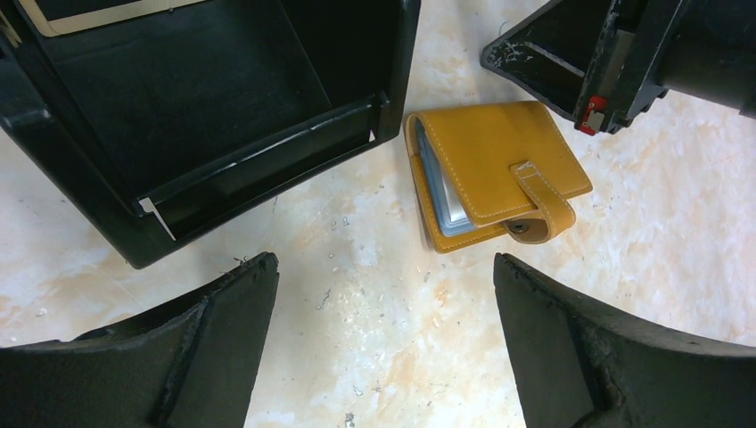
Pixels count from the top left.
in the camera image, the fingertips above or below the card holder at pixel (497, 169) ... Below.
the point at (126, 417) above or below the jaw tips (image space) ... Below.
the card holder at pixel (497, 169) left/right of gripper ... Right.
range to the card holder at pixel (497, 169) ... 21 centimetres.
